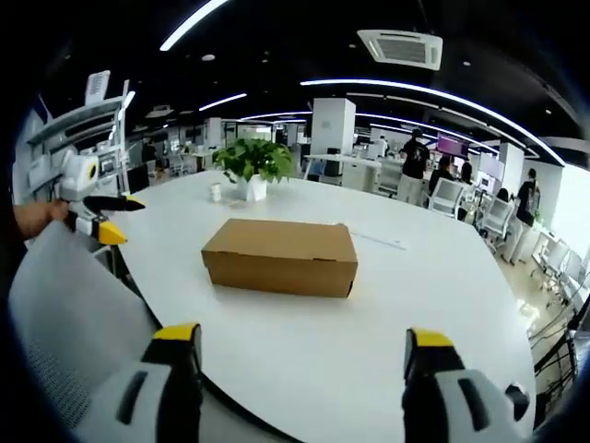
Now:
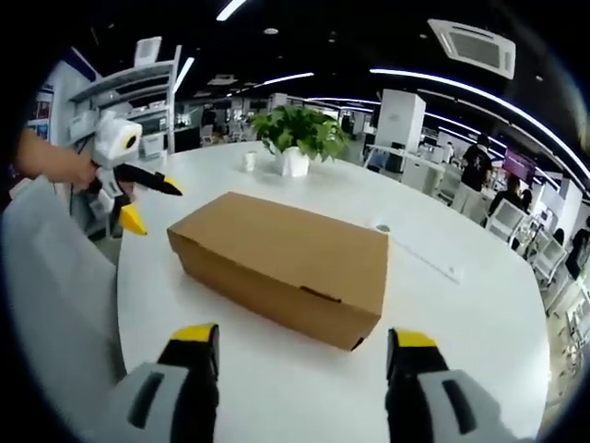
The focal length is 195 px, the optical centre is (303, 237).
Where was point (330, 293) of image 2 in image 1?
[328, 258]
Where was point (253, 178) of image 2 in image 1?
[222, 206]
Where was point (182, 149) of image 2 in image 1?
[136, 188]
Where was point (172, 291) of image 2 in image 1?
[210, 298]
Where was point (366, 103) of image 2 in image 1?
[297, 115]
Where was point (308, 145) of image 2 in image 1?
[267, 171]
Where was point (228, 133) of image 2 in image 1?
[168, 166]
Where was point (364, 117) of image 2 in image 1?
[297, 128]
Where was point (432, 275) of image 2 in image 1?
[383, 247]
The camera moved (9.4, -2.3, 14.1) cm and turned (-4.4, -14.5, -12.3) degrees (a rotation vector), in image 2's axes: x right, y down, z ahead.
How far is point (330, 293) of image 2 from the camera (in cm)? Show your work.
Same point in image 1: (328, 258)
Lens distortion: small
Without the rotation = (328, 258) rotated by (4.4, 14.5, 12.3) degrees = (376, 254)
Shift in x = 376 − 330 = 46 px
Pixels from centre = 376 − 303 = 73 px
Depth = (focal length × move right − pixels from centre × move ahead) ÷ shift = (195 × 9.4 − 73 × 14.1) ÷ 46 = (1833 − 1029.3) ÷ 46 = 803.7 ÷ 46 = 17.5 cm
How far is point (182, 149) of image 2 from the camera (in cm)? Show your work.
Same point in image 1: (136, 188)
Lens distortion: too large to triangulate
Depth by eye ≈ 207.5 cm
